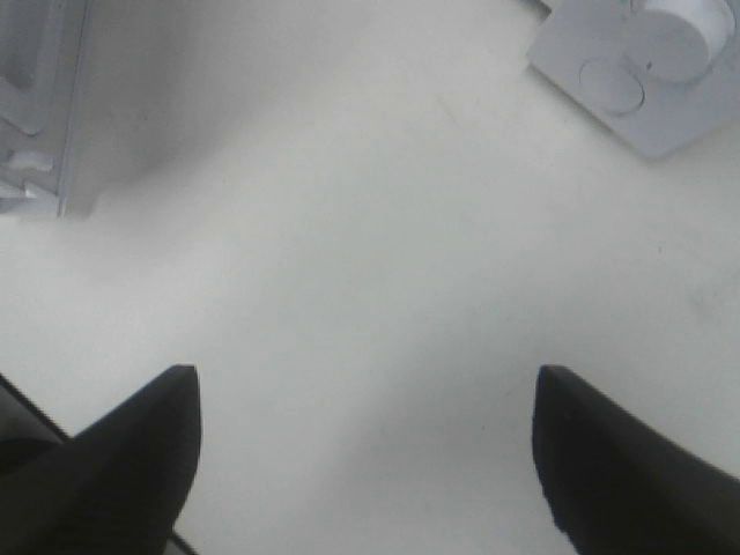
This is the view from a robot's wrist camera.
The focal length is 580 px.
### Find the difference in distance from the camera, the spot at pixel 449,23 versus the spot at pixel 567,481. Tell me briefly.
23.9 cm, approximately.

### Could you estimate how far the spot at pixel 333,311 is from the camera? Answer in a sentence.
The camera is 31.3 cm from the spot at pixel 333,311.

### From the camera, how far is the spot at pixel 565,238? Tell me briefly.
Depth: 32.9 cm.

